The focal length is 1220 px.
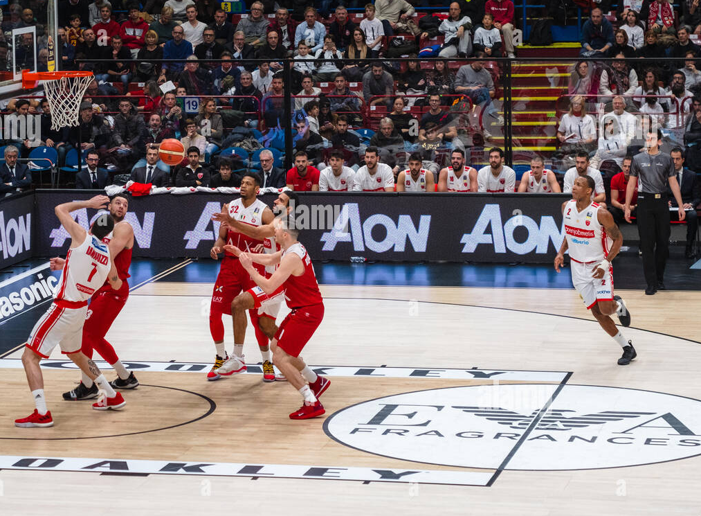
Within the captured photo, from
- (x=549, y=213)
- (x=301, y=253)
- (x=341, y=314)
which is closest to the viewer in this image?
(x=301, y=253)

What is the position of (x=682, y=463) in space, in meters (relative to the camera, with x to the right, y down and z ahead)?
(2.61, 1.61, 9.67)

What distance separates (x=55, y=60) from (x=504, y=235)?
7.14 metres

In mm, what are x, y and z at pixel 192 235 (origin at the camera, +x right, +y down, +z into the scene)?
(-2444, -352, 18678)

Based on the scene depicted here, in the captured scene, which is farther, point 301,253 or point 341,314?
point 341,314

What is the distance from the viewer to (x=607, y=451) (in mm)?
9935

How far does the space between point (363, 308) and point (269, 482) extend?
6327 mm

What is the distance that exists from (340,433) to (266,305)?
187cm

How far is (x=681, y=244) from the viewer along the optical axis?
63.0 ft

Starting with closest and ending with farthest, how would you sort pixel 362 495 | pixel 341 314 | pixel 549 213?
1. pixel 362 495
2. pixel 341 314
3. pixel 549 213

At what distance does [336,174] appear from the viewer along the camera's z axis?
18511 mm

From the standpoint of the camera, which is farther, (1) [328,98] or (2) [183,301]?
(1) [328,98]

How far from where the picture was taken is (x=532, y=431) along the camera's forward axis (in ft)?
34.5

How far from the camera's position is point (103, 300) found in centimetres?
1135

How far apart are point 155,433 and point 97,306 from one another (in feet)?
4.87

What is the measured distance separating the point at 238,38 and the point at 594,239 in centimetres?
991

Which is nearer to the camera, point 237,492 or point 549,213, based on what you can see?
point 237,492

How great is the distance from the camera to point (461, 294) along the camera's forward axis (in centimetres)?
1625

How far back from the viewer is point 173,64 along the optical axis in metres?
19.3

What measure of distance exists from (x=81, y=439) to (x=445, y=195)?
9143 mm

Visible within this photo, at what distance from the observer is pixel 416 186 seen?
18537 millimetres

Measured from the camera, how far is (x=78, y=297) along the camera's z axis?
10.7 metres

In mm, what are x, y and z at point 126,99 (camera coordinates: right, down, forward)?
(-3572, -2526, 19254)
